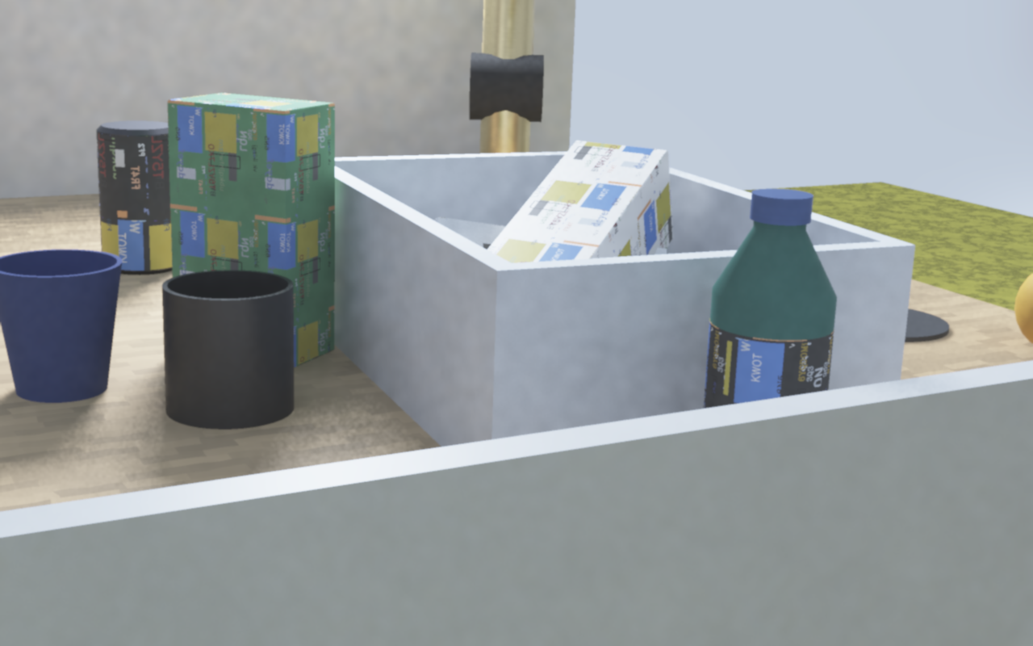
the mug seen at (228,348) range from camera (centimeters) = 81.4
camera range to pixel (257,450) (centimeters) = 79.4
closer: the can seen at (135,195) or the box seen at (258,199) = box
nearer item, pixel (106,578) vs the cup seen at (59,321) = pixel (106,578)
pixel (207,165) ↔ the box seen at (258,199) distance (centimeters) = 4.4
